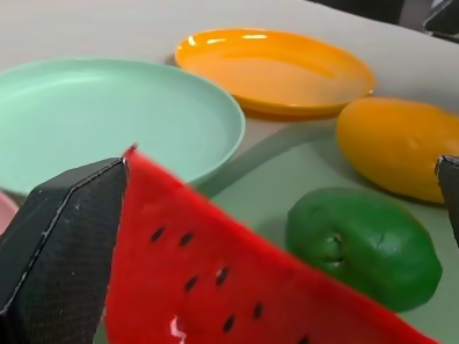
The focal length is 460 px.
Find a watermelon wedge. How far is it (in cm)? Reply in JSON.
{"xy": [220, 321], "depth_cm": 14.3}
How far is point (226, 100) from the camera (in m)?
0.35
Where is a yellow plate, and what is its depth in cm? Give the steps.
Pixel: (277, 72)
Opposite edges: (175, 59), (373, 85)
Apparent span = sqrt((373 - 175)^2 + (85 - 59)^2) = 200 px
Actual span: about 18.7 cm
Depth = focal length * actual span / apparent span = 460 * 18.7 / 200 = 43.0 cm
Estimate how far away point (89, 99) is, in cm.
35.7
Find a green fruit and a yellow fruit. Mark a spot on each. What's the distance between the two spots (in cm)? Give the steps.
Green fruit: at (356, 235), depth: about 19.5 cm
Yellow fruit: at (393, 139), depth: about 27.9 cm
Gap across the image: about 5.9 cm
Depth gap = 27.9 - 19.5 = 8.4 cm
Straight-line distance = sqrt(gap across the image^2 + depth gap^2) = sqrt(5.9^2 + 8.4^2) = 10.3 cm
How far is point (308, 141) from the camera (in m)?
0.34
